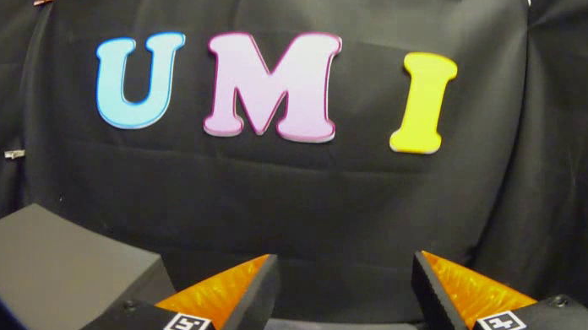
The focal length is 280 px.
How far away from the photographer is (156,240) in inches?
32.79

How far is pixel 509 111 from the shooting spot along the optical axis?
61.6 cm

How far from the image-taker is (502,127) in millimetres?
635

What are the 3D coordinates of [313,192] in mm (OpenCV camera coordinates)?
(52, 84, 750)

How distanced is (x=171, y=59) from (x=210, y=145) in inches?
11.89

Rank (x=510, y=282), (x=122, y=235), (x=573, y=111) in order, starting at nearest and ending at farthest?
1. (x=573, y=111)
2. (x=510, y=282)
3. (x=122, y=235)

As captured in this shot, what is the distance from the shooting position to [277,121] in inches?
27.87

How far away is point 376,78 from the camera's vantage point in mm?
650

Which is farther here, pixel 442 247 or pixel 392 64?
pixel 442 247

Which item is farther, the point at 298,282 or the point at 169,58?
the point at 298,282

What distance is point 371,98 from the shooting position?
667mm

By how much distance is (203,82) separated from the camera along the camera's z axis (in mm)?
688

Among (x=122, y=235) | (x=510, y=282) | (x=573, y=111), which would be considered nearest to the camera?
(x=573, y=111)

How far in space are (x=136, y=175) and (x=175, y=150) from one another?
0.594ft

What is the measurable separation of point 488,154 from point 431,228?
31.3cm

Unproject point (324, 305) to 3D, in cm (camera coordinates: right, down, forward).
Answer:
(8.3, 57.5, 86.2)

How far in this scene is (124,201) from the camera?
79.8 centimetres

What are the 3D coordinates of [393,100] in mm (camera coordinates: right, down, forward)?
(252, -191, 663)

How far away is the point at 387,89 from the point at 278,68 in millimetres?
288

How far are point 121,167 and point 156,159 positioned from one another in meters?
0.153

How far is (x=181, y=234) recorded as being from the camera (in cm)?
81.9

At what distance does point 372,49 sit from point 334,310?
97.6 centimetres

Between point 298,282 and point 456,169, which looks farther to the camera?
point 298,282
